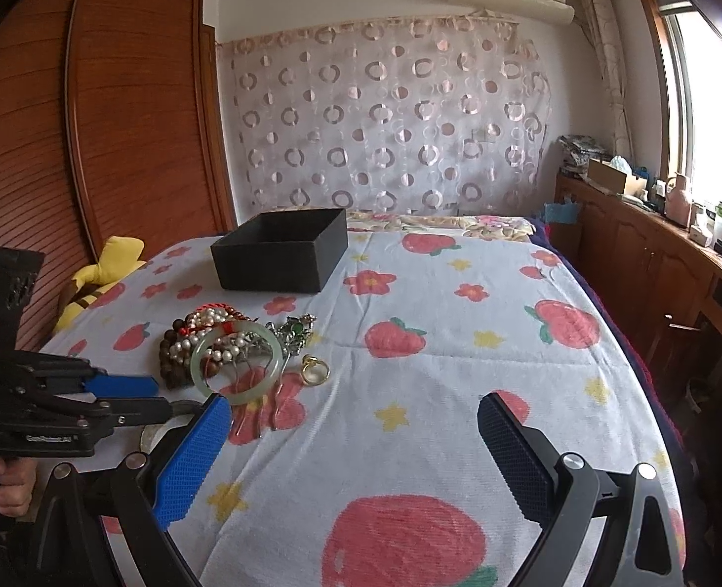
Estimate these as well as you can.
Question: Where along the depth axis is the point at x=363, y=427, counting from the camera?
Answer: I'd say 174 millimetres.

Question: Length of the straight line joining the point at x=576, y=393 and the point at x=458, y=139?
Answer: Roughly 2076 millimetres in a straight line.

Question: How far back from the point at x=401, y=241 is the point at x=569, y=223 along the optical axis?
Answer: 1074 millimetres more distance.

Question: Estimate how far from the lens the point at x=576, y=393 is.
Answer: It's about 174 millimetres away.

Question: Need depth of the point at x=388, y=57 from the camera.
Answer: Close to 1609 millimetres.

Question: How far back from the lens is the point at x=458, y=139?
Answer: Close to 1835 millimetres.

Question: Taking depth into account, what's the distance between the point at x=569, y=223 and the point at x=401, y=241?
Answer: Looks like 1659 millimetres.

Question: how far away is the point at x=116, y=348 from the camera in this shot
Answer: Maybe 250 millimetres.

